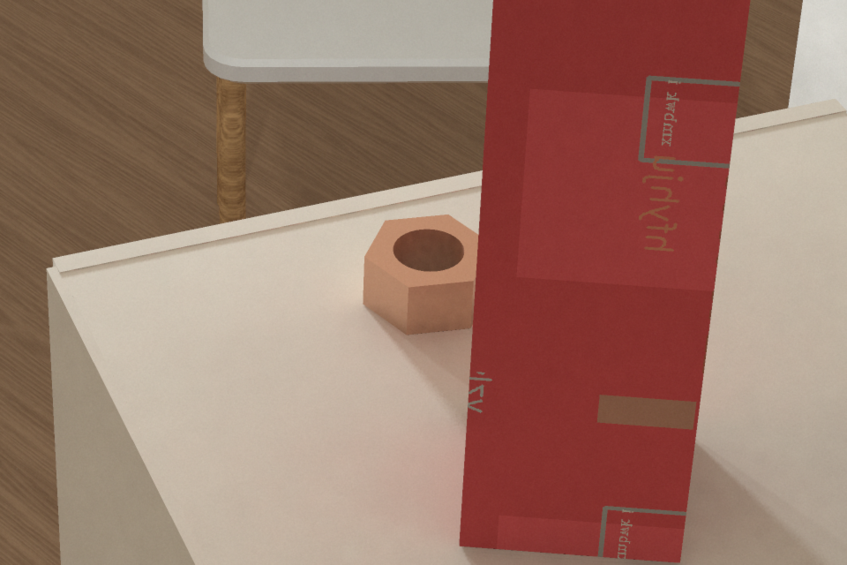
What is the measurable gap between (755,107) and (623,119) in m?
3.006

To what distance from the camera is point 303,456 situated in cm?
92.3

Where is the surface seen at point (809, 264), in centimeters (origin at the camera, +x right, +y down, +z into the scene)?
(13.5, -0.6, 101.6)

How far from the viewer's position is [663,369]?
84.4 centimetres

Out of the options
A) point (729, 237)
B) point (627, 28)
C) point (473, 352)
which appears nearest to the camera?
point (627, 28)

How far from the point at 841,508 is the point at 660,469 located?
0.078 meters

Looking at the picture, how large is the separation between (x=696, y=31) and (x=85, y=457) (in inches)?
12.65

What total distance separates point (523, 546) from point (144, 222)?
8.712 ft

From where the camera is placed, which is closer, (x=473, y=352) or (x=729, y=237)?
(x=473, y=352)

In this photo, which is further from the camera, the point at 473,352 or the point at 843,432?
the point at 843,432

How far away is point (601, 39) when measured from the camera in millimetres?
778

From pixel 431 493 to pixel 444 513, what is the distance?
0.010 m

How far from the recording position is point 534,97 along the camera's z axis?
0.791 metres

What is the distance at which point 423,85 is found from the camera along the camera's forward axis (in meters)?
3.780

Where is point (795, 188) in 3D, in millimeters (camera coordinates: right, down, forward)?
(135, -34, 1053)

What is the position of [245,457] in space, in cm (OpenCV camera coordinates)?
(-5.7, 5.6, 92.1)

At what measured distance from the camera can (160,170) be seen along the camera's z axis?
3.602 meters

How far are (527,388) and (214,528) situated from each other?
11.3 cm

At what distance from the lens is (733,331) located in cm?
98.4

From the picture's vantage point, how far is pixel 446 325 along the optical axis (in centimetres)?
97.6

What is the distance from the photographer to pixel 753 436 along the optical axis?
94.0cm

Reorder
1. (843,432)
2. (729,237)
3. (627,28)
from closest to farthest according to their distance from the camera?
(627,28), (843,432), (729,237)

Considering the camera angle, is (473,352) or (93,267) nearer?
(473,352)
